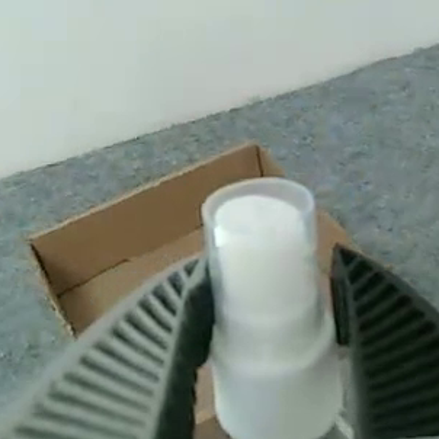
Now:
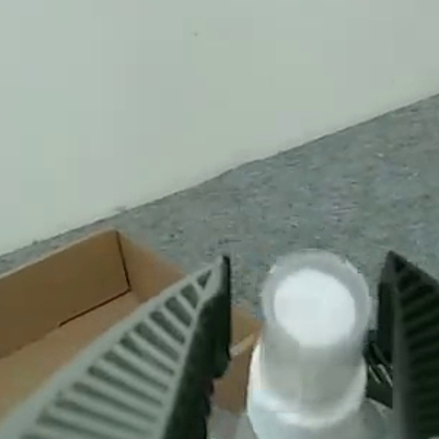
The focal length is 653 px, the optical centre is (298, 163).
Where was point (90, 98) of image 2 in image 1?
out of view
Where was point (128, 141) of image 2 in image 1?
[267, 32]
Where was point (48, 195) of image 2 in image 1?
[188, 81]
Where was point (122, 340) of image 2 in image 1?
on the gripper
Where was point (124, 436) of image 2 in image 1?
on the gripper
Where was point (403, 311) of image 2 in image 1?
on the gripper
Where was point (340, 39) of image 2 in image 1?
out of view
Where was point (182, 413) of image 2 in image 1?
on the gripper
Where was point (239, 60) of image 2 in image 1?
out of view
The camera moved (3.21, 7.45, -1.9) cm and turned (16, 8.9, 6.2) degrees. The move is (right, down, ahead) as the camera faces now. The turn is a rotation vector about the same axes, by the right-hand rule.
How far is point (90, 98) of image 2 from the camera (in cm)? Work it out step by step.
Match in image 1: out of view, so can't triangulate
Depth ≈ 55.6 cm
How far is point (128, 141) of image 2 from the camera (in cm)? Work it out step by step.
Match in image 1: (267, 32)
Lens distortion: small
With the camera's turn undone = (267, 32) rotated by (-16, -8.9, -6.2) degrees = (160, 225)
Shift in y = 225 - 141 = 84 px
Pixels from centre = 225 - 163 = 62 px
Depth = (focal length * move down - pixels from centre * move ahead) / shift = (653 * 7.45 - 62 * (-1.9)) / 84 = (4864.85 - (-117.8)) / 84 = 4982.65 / 84 = 59.3 cm
